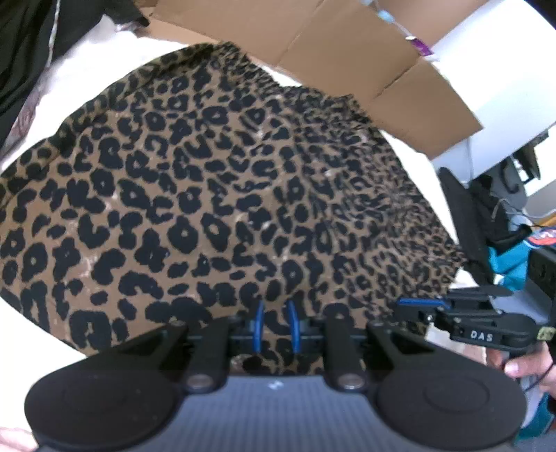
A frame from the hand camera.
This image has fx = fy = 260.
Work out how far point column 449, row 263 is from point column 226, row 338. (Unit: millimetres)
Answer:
around 420 millimetres
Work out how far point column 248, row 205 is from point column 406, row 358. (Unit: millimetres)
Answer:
around 162 millimetres
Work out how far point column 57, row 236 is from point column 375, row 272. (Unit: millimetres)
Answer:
around 276 millimetres
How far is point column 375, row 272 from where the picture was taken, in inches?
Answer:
around 9.9 inches
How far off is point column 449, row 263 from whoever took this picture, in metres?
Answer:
around 0.364 metres
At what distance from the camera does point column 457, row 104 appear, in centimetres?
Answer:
around 37.5 centimetres
